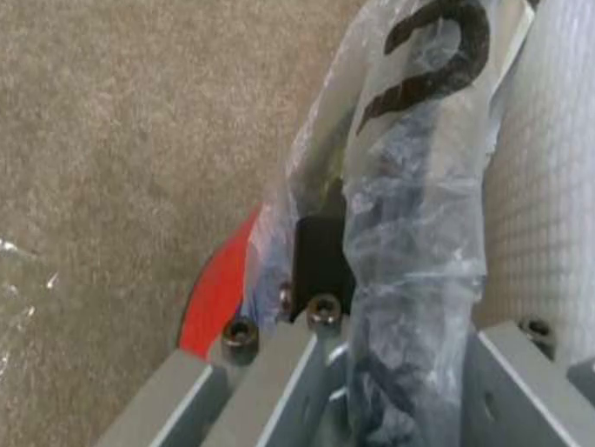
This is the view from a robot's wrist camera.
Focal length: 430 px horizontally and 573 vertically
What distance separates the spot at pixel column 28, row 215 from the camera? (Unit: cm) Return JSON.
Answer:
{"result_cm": 34.8}
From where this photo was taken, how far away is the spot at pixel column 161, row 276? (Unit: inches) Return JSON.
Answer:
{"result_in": 14.5}
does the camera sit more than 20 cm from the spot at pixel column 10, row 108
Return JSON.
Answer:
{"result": true}
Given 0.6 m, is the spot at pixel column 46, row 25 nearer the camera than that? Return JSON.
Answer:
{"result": true}
